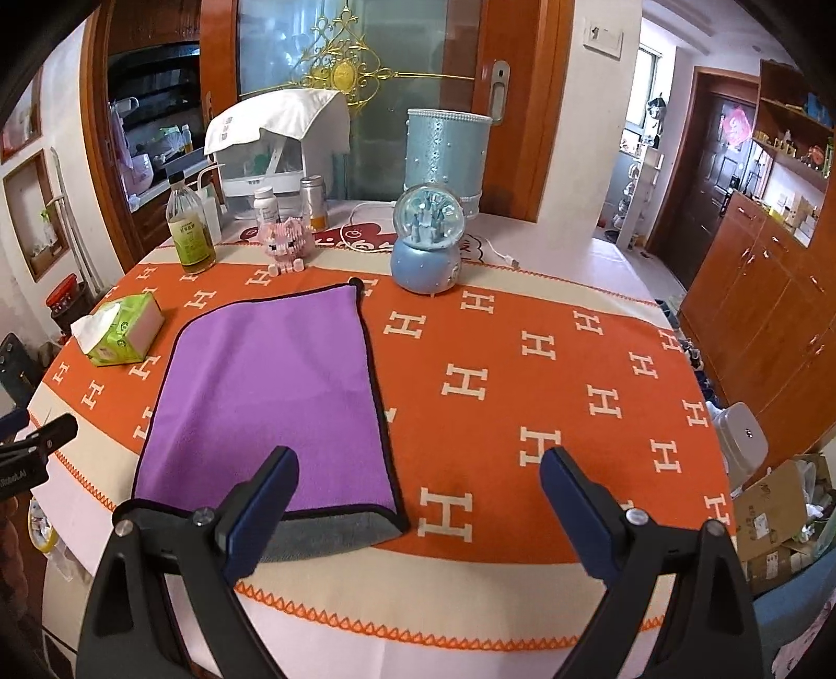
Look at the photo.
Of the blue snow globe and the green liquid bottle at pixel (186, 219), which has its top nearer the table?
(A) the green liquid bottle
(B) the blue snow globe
(B) the blue snow globe
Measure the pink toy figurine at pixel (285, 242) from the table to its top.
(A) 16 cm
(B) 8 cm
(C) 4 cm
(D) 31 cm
(B) 8 cm
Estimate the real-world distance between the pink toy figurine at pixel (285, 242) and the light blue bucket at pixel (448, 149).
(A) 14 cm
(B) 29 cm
(B) 29 cm
